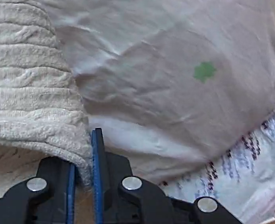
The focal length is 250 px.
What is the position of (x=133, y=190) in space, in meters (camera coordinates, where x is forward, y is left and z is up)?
(0.078, 0.001, -0.026)

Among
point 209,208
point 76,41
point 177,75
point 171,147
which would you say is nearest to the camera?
point 209,208

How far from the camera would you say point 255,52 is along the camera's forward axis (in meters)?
0.242

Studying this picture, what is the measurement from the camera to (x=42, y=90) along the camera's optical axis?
3.60 inches

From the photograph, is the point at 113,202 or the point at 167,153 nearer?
the point at 113,202

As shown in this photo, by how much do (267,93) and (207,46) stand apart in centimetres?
15.3

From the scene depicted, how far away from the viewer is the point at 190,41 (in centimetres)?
20.3

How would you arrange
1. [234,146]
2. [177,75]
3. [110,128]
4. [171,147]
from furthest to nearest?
[234,146] → [171,147] → [110,128] → [177,75]

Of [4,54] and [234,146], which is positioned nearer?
[4,54]

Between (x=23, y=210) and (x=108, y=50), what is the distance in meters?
0.155

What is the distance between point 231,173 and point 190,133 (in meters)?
0.192

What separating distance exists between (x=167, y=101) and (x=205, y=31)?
0.252 ft

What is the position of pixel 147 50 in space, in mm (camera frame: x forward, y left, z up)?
(201, -9, 51)

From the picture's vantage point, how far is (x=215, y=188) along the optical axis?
42.1cm

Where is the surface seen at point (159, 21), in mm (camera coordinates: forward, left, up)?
(186, -20, 71)

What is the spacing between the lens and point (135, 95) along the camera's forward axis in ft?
0.756

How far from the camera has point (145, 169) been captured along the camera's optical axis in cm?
31.3

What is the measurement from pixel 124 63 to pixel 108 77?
0.75 inches

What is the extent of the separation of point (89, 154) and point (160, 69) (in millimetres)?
139

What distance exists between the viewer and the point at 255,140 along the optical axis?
40.8 cm

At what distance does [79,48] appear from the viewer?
0.189 m

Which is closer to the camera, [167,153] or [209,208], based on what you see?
[209,208]

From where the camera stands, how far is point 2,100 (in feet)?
0.276
